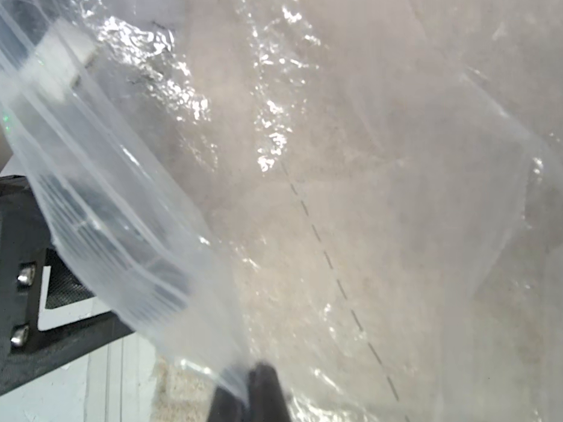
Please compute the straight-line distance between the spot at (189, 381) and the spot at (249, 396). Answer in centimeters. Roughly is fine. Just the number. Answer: 22
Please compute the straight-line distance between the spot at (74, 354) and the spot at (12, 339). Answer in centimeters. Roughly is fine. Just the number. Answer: 3
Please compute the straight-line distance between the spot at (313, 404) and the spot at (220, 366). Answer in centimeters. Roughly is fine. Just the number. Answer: 9
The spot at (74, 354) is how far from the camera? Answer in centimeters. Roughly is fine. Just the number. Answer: 16
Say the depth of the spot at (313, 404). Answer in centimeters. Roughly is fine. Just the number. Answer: 23
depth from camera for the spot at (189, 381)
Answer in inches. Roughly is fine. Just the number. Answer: 11
